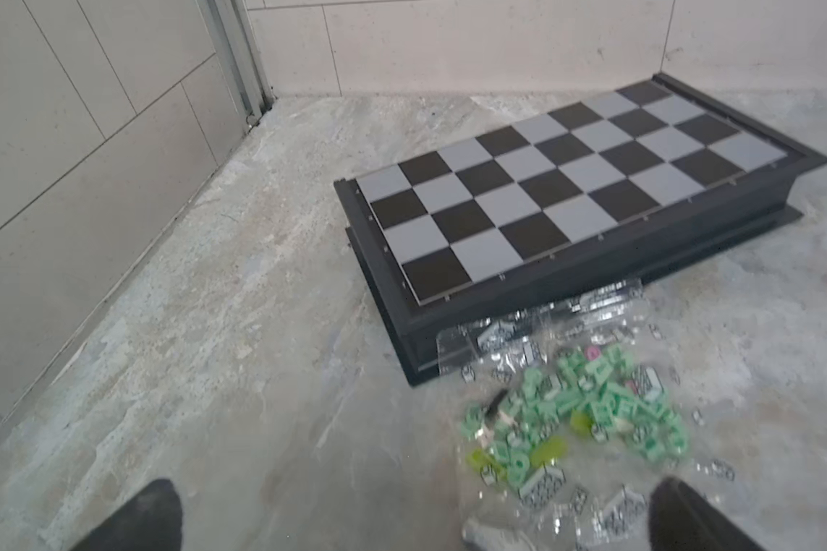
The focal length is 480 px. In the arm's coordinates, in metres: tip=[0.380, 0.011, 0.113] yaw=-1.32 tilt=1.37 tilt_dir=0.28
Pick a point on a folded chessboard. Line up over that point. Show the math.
Folded chessboard: pixel (569, 191)
Going straight down, the gripper lands: below the picture
Gap right in the picture ≈ 0.082 m
Gap up in the picture ≈ 0.178 m
Picture right, in the arm's axes = (cos(yaw), sin(yaw)) = (cos(-1.32), sin(-1.32)) = (0.248, -0.969)
Picture up, in the arm's axes = (-sin(yaw), cos(yaw)) = (0.969, 0.248)
Move = gap right × picture right + gap up × picture up = 0.082 × (0.248, -0.969) + 0.178 × (0.969, 0.248) = (0.193, -0.035) m
Goal = tip + move = (0.380, 0.011) + (0.193, -0.035) = (0.573, -0.024) m
Distance to move = √(0.193² + (-0.035)²) = 0.196 m
Lined up before the move (within 0.02 m)? 0.196 ≥ 0.02, so no
